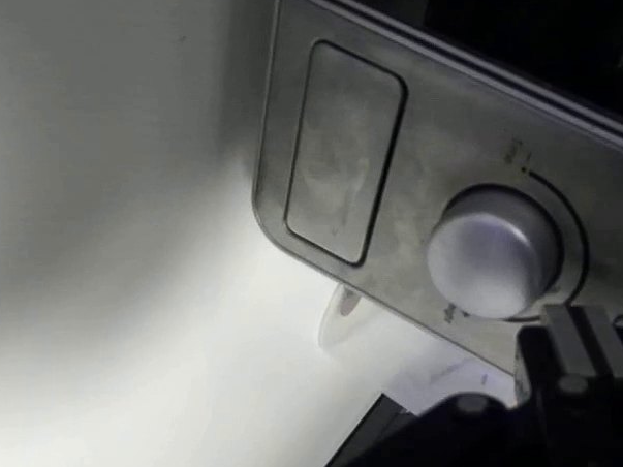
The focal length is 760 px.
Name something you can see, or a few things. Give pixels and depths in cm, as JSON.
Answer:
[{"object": "large flat button", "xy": [344, 153], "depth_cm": 20.4}, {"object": "round knob", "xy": [495, 252], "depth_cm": 17.7}, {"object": "panel", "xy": [427, 138], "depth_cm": 18.6}]

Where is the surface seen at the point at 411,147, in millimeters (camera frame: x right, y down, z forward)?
(25, -22, 190)

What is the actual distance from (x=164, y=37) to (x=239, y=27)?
30mm

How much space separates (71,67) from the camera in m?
0.18

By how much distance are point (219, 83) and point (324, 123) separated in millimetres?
44

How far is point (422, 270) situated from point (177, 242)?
0.287ft

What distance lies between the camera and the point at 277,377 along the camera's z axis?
0.40 metres

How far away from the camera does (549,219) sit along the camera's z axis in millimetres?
175

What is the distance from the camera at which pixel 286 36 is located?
200 mm

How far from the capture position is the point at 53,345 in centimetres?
22.6

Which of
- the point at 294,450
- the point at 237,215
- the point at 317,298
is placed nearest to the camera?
the point at 237,215

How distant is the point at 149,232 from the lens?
23.8 centimetres

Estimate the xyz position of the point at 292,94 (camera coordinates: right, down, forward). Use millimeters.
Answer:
(-4, -37, 206)

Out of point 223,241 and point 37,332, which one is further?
point 223,241

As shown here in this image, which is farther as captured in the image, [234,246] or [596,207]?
[234,246]

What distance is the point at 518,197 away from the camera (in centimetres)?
17.6

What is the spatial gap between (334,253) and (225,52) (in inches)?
2.56

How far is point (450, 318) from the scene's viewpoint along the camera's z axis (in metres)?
0.21
